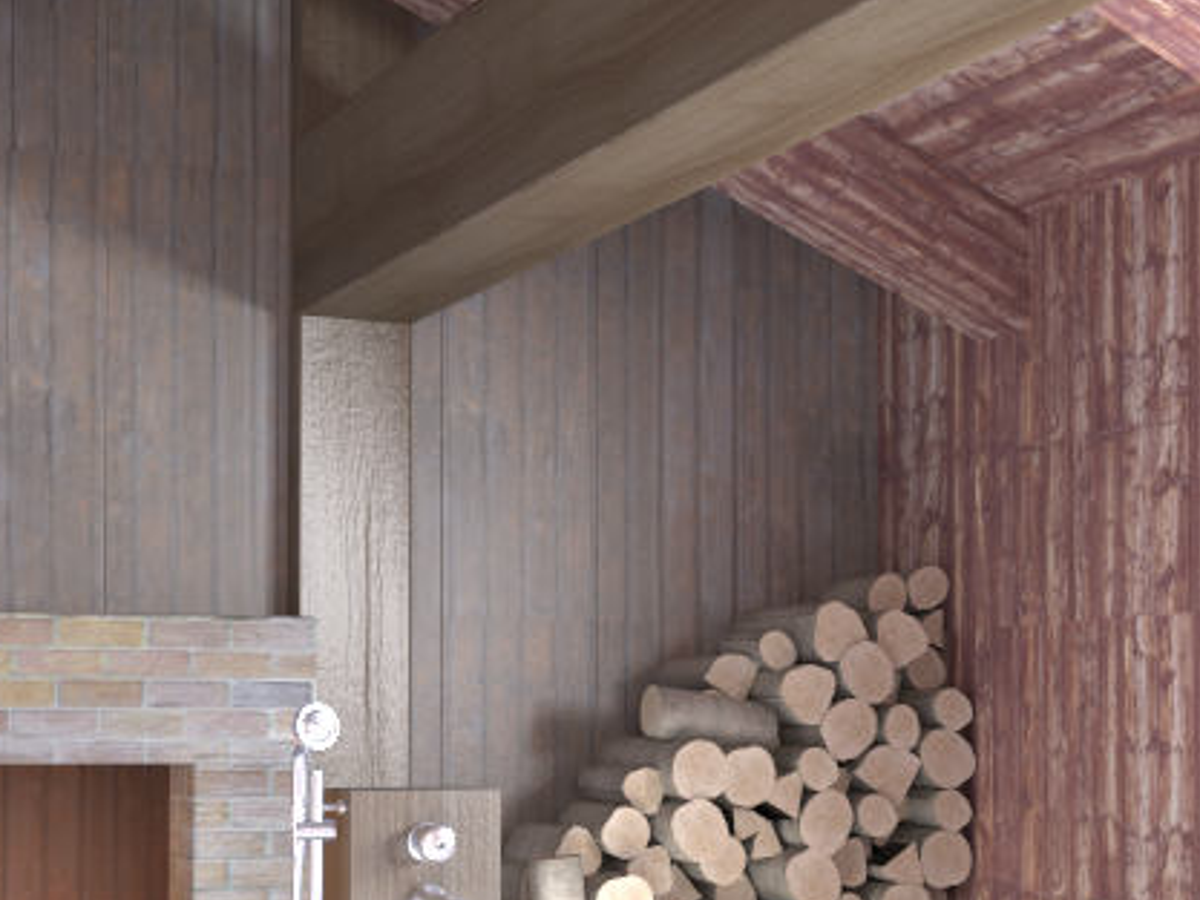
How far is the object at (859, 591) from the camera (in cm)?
607.7
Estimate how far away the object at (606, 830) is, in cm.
573.5
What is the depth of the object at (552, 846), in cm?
573.4
